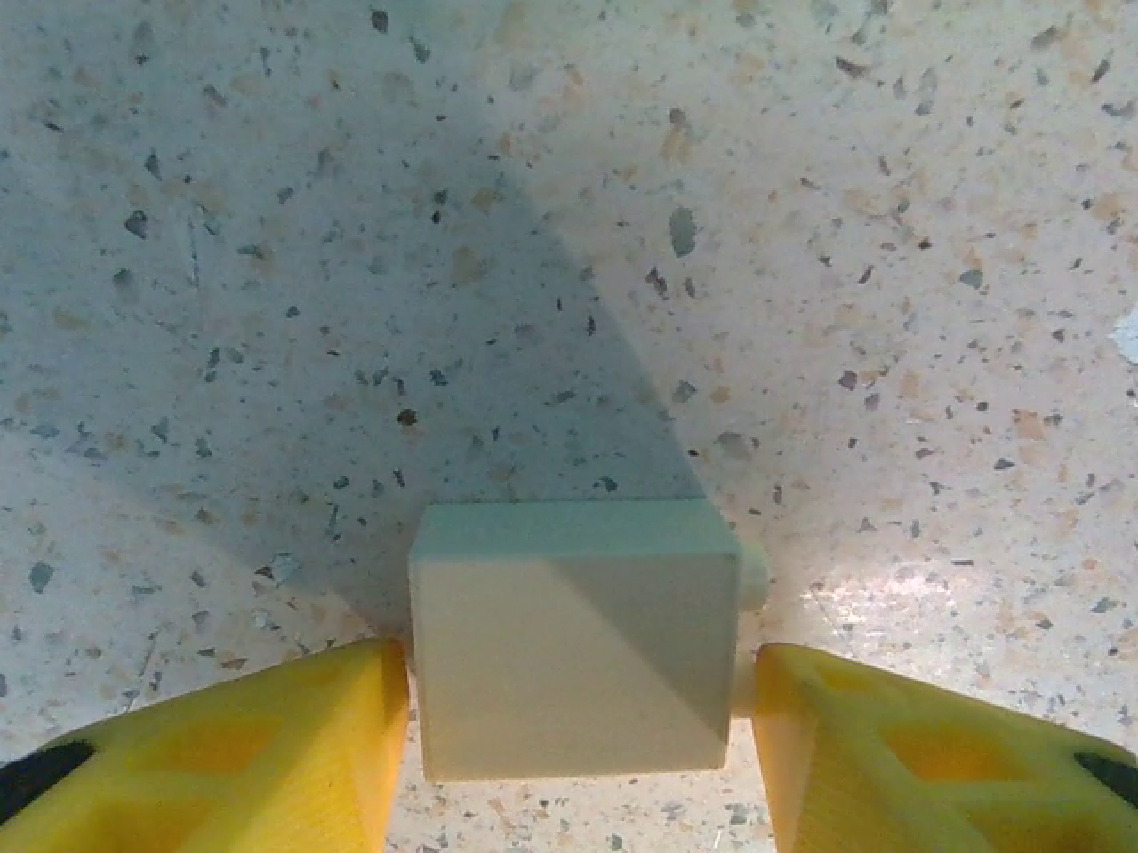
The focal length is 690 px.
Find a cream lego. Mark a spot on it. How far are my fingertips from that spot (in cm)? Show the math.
Where the fingertips would meet: pixel (578, 679), depth ≈ 9.3 cm
Cream lego: pixel (569, 605), depth ≈ 7.9 cm
Forward = object depth - fingertip depth = 7.9 - 9.3 = -1.4 cm
Right of the fingertips ≈ -0.1 cm
Down from the fingertips ≈ -1.4 cm
Distance = sqrt(forward^2 + right^2 + down^2) = sqrt((-1.4)^2 + (-0.1)^2 + (-1.4)^2) = 2.0 cm
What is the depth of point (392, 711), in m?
0.087
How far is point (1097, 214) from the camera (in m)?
0.086
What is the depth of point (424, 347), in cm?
8.6
